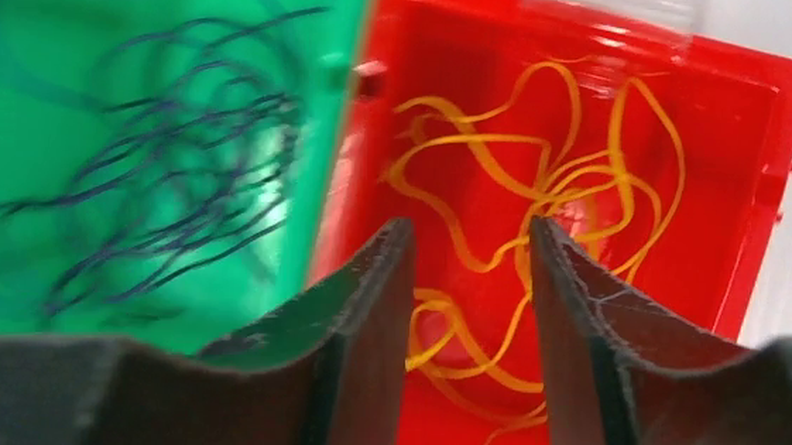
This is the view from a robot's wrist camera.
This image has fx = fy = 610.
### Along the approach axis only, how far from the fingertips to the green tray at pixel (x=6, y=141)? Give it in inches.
1.7 inches from the fingertips.

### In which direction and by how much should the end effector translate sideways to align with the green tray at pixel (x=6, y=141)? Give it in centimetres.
I'd say 14.7 centimetres to the left.

